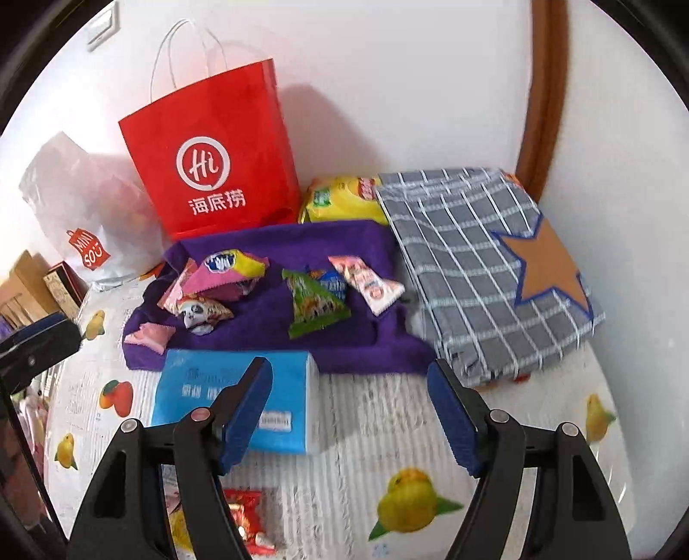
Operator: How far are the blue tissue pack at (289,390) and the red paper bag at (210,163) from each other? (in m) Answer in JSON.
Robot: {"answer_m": 0.30}
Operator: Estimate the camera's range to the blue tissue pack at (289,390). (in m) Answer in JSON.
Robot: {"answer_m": 0.20}
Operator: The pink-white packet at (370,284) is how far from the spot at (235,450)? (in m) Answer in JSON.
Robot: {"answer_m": 0.22}
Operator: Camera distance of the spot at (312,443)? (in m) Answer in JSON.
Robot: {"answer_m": 0.19}
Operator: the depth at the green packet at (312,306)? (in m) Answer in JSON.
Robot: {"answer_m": 0.27}
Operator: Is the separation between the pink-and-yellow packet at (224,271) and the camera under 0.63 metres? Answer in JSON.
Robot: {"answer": true}
